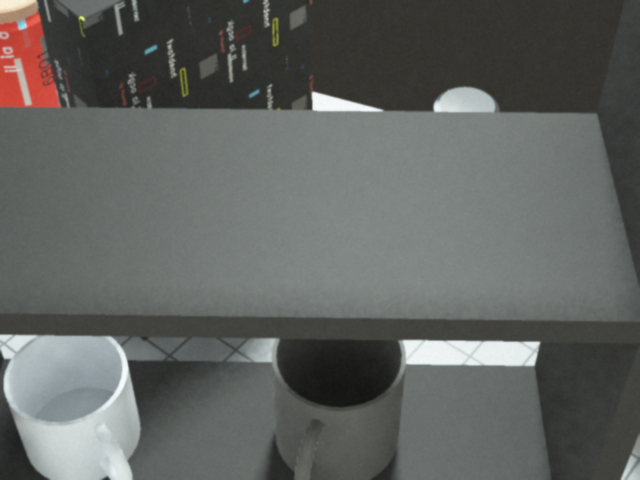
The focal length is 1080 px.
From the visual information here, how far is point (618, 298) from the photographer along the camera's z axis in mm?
557

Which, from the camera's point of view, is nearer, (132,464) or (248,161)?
(248,161)

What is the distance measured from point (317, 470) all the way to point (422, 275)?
0.237 metres

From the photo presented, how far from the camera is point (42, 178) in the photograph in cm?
61.6

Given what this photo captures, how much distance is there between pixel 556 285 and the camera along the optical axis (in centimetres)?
56.3

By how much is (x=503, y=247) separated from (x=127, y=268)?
20.0cm

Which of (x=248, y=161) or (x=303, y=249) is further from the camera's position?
(x=248, y=161)

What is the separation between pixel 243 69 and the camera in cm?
78.0

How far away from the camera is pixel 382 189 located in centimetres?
61.1

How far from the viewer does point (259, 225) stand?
0.592m

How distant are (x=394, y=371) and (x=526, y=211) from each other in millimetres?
211

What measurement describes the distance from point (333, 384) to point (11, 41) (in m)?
0.429

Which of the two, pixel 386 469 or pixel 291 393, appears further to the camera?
pixel 386 469

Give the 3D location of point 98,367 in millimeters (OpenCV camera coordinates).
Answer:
(-164, 95, 804)

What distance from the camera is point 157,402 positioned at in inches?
32.30

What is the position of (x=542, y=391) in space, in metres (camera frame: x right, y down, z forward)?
(0.167, 0.114, 0.812)

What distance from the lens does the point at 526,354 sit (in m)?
0.874
